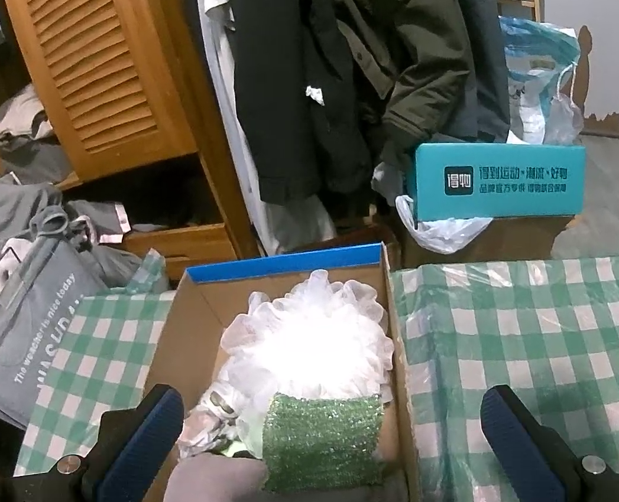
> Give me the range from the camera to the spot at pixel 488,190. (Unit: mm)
Close to 569 mm.
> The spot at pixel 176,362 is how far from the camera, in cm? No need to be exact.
The camera is 34 cm from the spot at pixel 176,362.
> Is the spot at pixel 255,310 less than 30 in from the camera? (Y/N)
Y
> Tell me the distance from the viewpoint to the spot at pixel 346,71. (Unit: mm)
It's roughly 568 mm from the lens.
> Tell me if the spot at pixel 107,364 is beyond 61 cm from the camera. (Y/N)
N
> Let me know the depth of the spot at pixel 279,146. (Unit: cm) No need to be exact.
63 cm from the camera.
